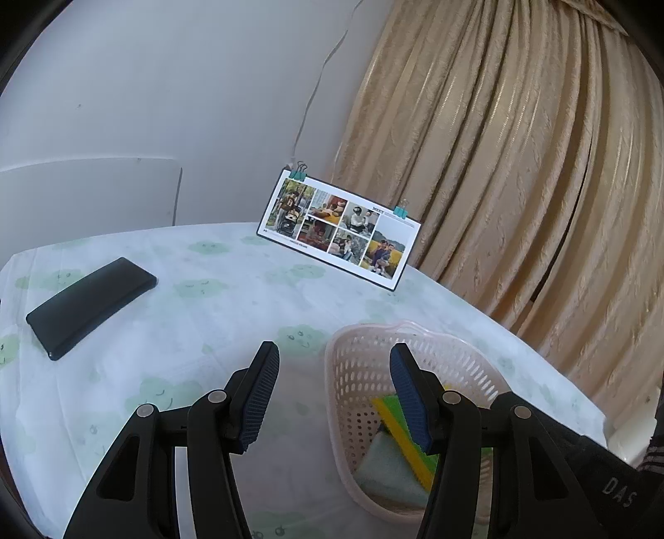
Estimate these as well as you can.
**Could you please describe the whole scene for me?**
A gripper with two black fingers is held over a table covered with a pale cloth with light green patterns. On the table are a dark, flat rectangular object and a perforated basket with some items inside, while a sheet of printed photos is held by clips near the back. Behind the table are a plain pale wall and a draped curtain.

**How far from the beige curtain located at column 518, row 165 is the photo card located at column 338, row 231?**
It comes to 780 millimetres.

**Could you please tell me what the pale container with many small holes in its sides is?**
A plastic basket

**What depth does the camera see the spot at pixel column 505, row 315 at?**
That's 770 millimetres.

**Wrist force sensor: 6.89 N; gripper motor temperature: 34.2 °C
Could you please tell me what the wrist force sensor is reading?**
6.89 N

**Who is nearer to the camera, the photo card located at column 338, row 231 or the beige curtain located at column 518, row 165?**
It looks like the photo card is nearer.

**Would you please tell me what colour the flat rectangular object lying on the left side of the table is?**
It is black.

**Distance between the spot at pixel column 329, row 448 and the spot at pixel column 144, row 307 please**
roughly 224 millimetres

